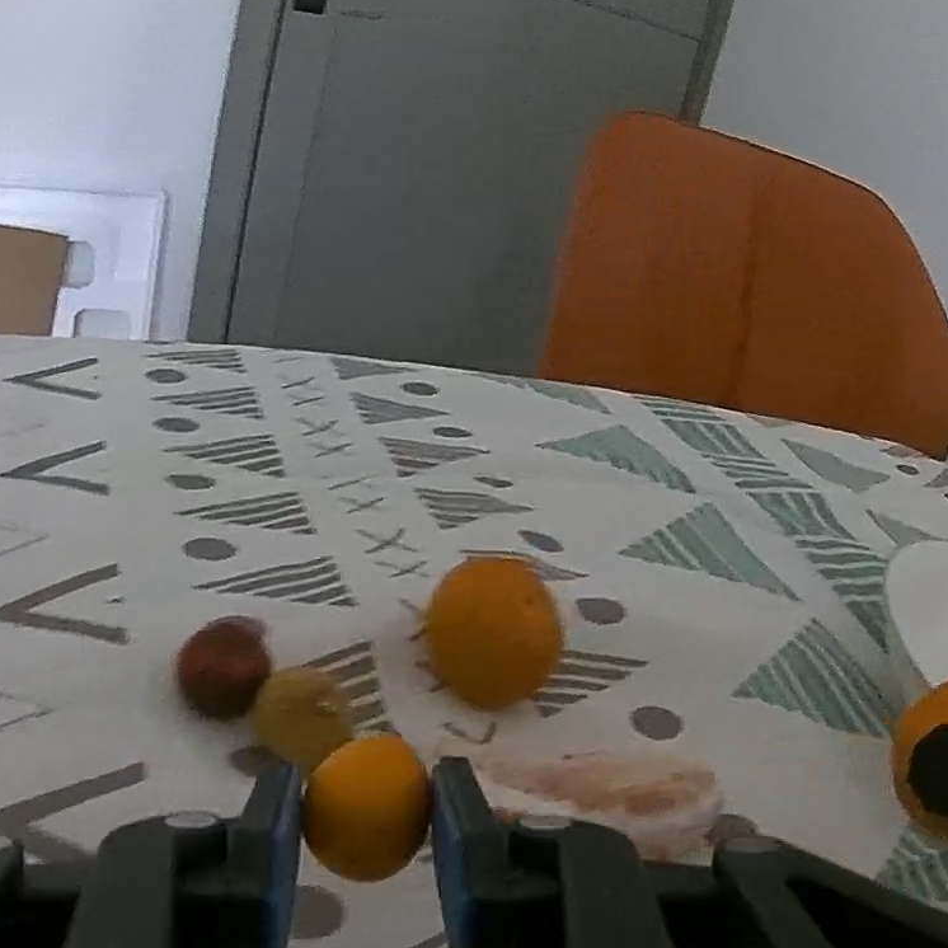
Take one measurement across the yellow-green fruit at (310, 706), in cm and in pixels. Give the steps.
True span ≈ 2.4 cm
Edge pixels: (264, 746), (337, 684)
Span in pixels = √((337 − 264)² + (746 − 684)²) = 96 px
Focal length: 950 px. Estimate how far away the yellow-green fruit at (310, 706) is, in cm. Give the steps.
Distance from the camera = focal length × true span ÷ span in pixels = 950 × 2.4 ÷ 96 = 23.8 cm
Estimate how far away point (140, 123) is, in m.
1.458
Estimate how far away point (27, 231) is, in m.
1.471
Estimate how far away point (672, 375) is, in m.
0.767
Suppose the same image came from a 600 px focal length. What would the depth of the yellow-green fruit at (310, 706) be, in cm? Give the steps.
Distance from the camera = focal length × true span ÷ span in pixels = 600 × 2.4 ÷ 96 = 15.0 cm
